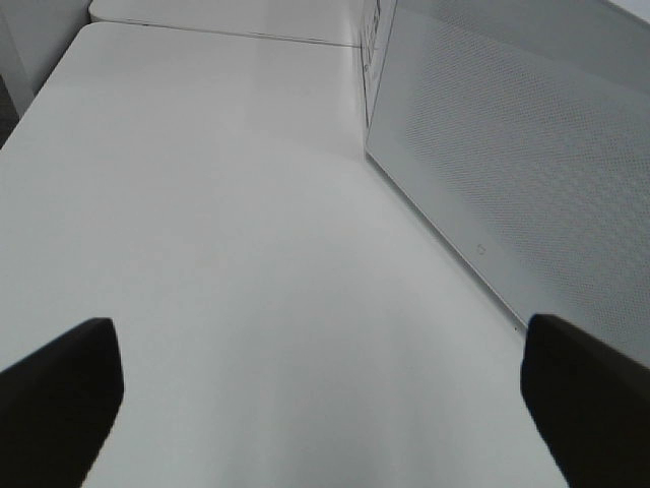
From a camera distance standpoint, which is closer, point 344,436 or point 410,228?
point 344,436

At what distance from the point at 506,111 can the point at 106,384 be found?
11.87 inches

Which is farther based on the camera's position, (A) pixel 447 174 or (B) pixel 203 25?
(B) pixel 203 25

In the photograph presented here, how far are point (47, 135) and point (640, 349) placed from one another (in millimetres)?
499

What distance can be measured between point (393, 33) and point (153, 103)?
0.849 feet

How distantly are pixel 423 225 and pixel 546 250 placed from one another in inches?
4.48

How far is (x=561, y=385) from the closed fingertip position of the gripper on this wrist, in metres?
0.052

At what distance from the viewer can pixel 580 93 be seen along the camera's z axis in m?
0.283

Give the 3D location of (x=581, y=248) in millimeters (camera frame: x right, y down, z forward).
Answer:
(159, 16, 311)

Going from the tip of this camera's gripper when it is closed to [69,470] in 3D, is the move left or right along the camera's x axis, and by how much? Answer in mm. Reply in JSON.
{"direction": "left", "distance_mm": 49}

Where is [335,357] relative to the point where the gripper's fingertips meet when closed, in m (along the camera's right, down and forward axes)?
(0.009, 0.060, 0.220)

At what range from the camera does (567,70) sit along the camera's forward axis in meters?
0.287

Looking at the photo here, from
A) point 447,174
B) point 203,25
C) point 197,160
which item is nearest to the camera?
point 447,174

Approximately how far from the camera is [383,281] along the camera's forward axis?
386 mm

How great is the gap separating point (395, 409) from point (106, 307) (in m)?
0.209

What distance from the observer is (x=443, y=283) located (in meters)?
0.388

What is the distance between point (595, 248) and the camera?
0.302 metres

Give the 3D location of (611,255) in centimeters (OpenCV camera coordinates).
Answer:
(16.8, 2.0, 29.4)

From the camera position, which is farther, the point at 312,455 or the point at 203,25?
the point at 203,25

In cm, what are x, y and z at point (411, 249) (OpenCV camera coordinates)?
(7.2, 2.3, 40.8)

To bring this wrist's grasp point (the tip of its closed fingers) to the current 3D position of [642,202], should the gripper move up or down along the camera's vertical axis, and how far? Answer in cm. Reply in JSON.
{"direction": "up", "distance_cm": 4.2}

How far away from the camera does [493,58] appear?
33.6cm

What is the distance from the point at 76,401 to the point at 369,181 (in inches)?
15.01

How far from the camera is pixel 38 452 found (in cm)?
8.8

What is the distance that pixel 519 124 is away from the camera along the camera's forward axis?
327 millimetres

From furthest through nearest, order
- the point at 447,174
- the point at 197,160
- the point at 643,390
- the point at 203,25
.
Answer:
the point at 203,25, the point at 197,160, the point at 447,174, the point at 643,390

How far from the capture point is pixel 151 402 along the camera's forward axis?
311 mm
